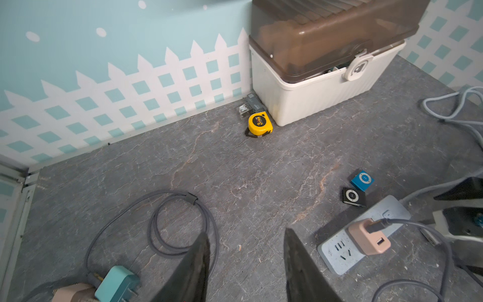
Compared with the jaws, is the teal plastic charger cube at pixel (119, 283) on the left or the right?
left
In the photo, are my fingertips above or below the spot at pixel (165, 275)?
In the photo, the fingertips are above the spot at pixel (165, 275).
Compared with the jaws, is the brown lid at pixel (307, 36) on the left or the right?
right
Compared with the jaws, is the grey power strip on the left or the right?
right
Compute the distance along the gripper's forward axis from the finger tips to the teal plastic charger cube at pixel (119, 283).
Roughly 0.08 m.
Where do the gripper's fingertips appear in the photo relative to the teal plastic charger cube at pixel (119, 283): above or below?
The gripper's fingertips appear above the teal plastic charger cube at pixel (119, 283) in the photo.
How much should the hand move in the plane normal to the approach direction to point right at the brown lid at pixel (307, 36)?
The sideways and vertical offset from the gripper's axis to the brown lid at pixel (307, 36) is 0.10 m to the right and 0.11 m up.
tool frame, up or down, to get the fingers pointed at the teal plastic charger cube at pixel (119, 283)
In the end effector's frame, the vertical direction toward the teal plastic charger cube at pixel (119, 283) is down.
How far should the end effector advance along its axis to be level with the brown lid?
0.25 m ahead.
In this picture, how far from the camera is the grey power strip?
The camera is 0.28 m from the grey power strip.
